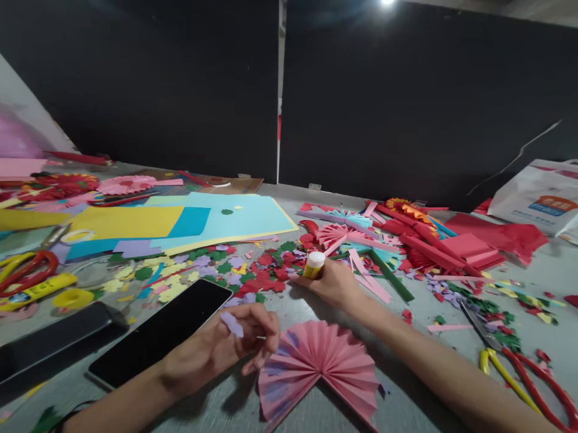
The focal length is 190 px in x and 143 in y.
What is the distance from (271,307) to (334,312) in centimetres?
10.9

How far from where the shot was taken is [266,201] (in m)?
0.63

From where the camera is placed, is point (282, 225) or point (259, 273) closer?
point (259, 273)

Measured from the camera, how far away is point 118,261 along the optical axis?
1.377 feet

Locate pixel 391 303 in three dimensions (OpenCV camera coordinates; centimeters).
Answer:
(19.7, 22.1, 34.0)

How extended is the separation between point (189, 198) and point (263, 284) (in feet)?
1.41

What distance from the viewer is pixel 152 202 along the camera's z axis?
0.60m

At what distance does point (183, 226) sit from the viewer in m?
0.50

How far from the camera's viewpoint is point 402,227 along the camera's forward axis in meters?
0.52

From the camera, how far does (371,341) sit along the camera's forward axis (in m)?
0.29

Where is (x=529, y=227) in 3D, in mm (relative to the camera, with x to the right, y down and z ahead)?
(750, 46, 491)

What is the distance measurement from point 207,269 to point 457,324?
0.49 metres

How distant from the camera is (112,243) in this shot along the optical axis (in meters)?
0.45

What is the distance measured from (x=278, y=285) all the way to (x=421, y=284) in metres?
0.31

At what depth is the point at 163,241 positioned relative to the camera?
1.509 ft

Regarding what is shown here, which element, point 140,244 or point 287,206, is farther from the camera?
point 287,206

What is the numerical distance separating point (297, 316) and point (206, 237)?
30.1cm

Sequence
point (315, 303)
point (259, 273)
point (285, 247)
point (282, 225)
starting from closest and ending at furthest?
point (315, 303) < point (259, 273) < point (285, 247) < point (282, 225)

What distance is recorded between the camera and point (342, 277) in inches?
12.26

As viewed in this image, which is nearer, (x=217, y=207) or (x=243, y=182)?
(x=217, y=207)

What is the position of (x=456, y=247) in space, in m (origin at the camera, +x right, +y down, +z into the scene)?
(0.455, 0.112, 0.455)

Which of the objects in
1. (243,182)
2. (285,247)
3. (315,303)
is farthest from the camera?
(243,182)

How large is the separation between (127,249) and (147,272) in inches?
3.68
